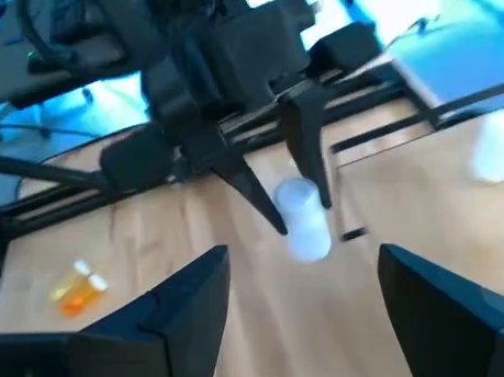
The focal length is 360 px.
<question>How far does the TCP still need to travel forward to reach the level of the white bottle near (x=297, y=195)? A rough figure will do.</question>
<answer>About 5 inches</answer>
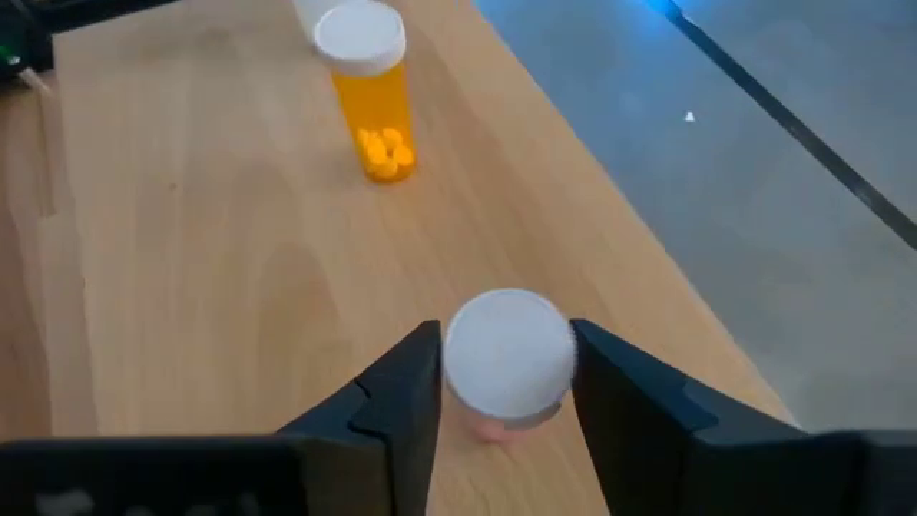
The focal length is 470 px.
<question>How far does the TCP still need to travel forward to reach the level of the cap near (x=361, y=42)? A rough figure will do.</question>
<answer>About 2 inches</answer>
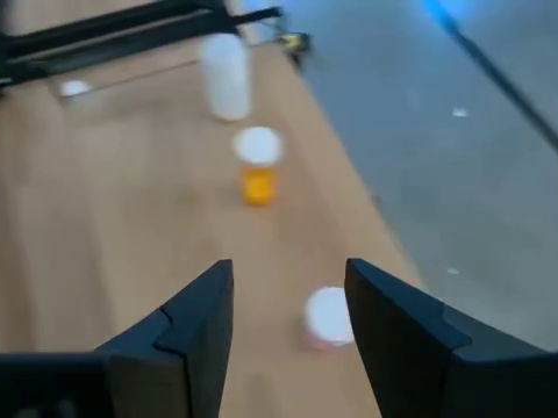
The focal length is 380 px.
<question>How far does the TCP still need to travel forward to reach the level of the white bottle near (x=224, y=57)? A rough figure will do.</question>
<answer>About 7 inches</answer>
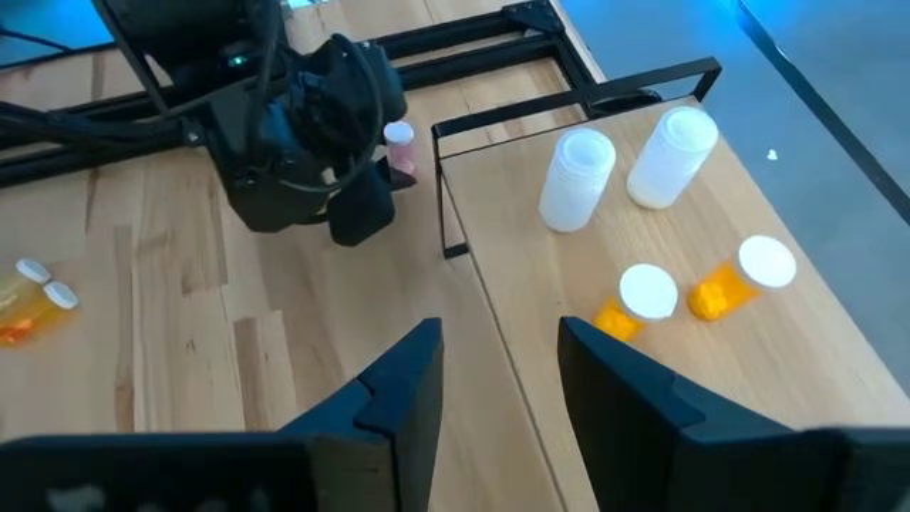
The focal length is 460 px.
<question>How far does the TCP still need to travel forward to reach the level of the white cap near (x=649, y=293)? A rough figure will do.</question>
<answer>About 4 inches</answer>
